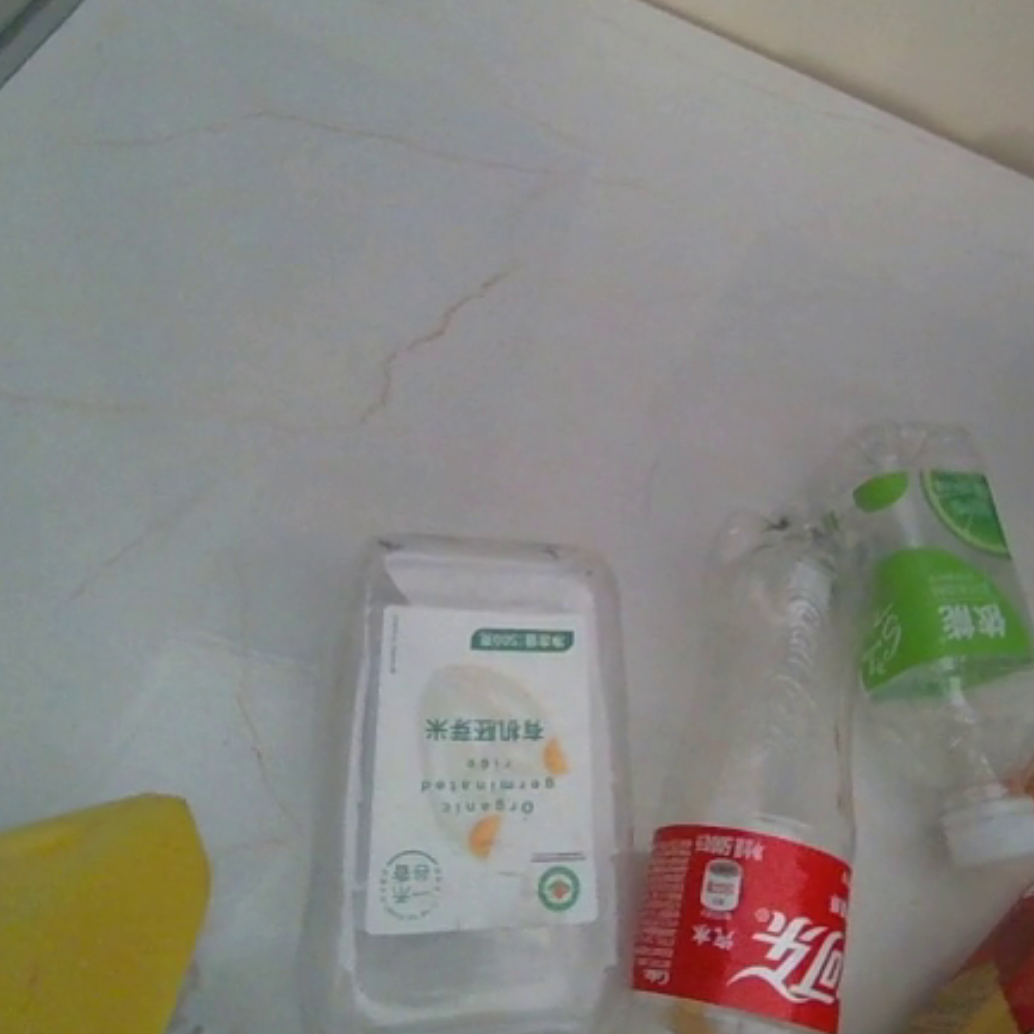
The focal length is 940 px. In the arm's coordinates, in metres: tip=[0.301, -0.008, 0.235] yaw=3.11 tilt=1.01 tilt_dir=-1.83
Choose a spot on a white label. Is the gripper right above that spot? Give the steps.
White label: at (480, 839)
Spot straight below the gripper: (444, 952)
Error right in the picture ≈ 0.007 m
Error up in the picture ≈ 0.027 m
Picture right, in the arm's axes = (cos(yaw), sin(yaw)) = (cos(3.11), sin(3.11)) = (-1.000, 0.032)
Picture up, in the arm's axes = (-sin(yaw), cos(yaw)) = (-0.032, -1.000)
Move = error right · picture right + error up · picture up = 0.007 · (-1.000, 0.032) + 0.027 · (-0.032, -1.000) = (-0.008, -0.027) m
Goal = tip + move = (0.301, -0.008) + (-0.008, -0.027) = (0.293, -0.035) m
Length of the move = √((-0.008)² + (-0.027)²) = 0.028 m
Lined up (within 0.02 m)? 0.028 ≥ 0.02, so no
